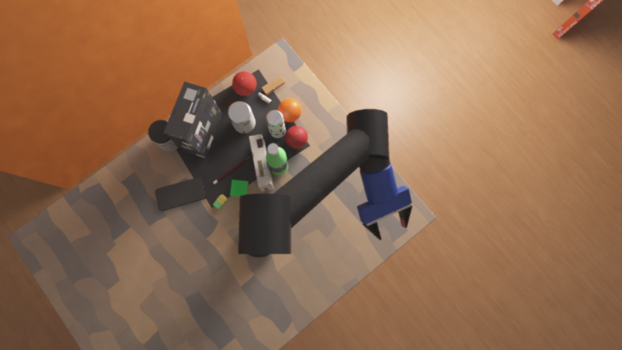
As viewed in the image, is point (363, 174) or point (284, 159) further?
point (284, 159)

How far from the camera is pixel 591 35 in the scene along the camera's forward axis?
2177 millimetres

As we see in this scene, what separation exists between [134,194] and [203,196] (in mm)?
229

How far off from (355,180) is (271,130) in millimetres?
317

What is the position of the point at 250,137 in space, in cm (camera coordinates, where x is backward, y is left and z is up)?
(-128.2, 18.8, 11.8)

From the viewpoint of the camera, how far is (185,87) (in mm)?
1173

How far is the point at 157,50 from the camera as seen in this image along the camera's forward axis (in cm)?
160.9

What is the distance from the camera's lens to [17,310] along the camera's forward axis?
190.1cm

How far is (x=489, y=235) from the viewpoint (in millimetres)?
1975

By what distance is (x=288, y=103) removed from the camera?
1324 millimetres

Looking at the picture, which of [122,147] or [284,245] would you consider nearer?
[284,245]

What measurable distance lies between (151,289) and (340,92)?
131.5cm

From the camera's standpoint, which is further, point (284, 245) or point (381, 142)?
point (381, 142)

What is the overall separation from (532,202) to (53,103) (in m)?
2.11

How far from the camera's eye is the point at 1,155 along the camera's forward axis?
1.51 metres

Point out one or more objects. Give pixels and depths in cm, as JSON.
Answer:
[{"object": "can", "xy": [241, 117], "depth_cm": 127.4}, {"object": "box", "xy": [194, 120], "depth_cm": 115.6}, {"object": "bottle", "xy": [276, 160], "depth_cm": 118.7}, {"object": "phone", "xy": [180, 194], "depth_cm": 133.0}]

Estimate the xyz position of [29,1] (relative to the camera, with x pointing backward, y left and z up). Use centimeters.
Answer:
(-109.6, 75.3, 46.5)

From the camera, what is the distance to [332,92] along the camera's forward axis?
6.925 ft
